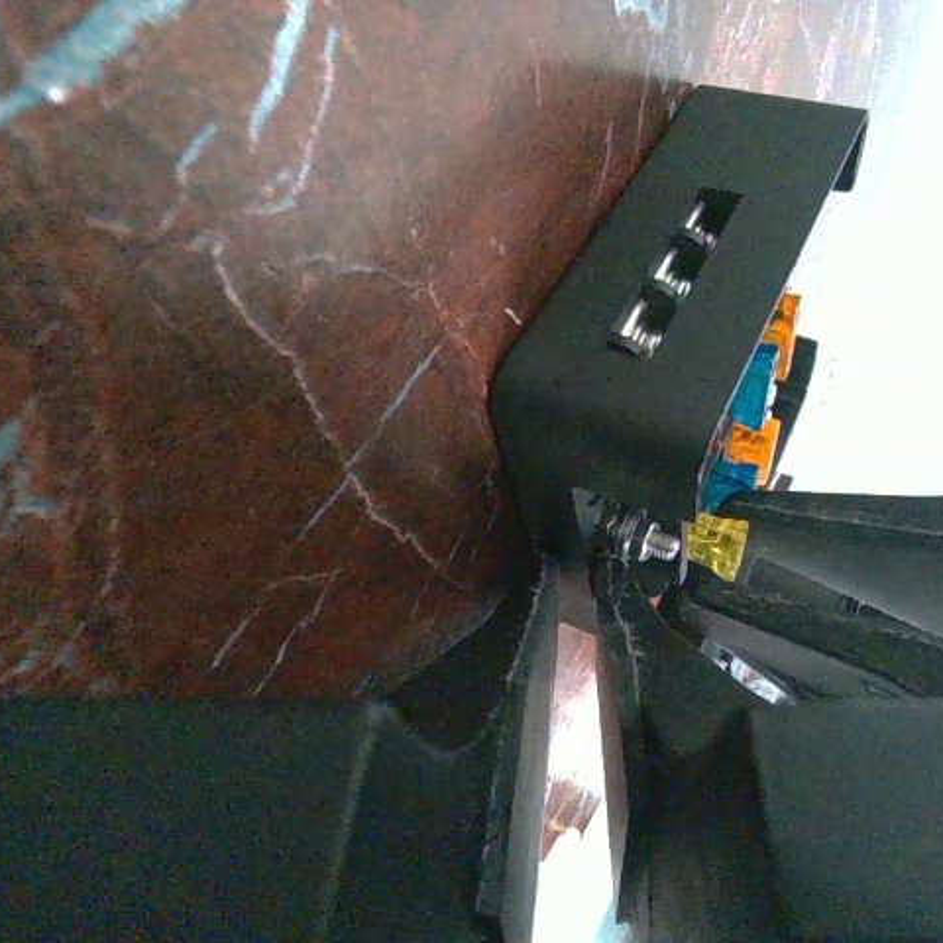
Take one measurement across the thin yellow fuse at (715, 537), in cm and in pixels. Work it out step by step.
Actual span ≈ 1.0 cm
Opposite edges: (710, 569), (719, 517)
Span in the image = √((719 - 710)² + (569 - 517)²) = 53 px
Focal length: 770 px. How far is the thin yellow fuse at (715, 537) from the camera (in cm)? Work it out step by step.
Depth = focal length × actual span / span in the image = 770 × 1.0 / 53 = 14.5 cm
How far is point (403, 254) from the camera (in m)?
0.081
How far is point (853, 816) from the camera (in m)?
0.031
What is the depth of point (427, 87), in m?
0.076
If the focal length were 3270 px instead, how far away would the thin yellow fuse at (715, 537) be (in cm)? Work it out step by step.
Depth = focal length × actual span / span in the image = 3270 × 1.0 / 53 = 61.7 cm
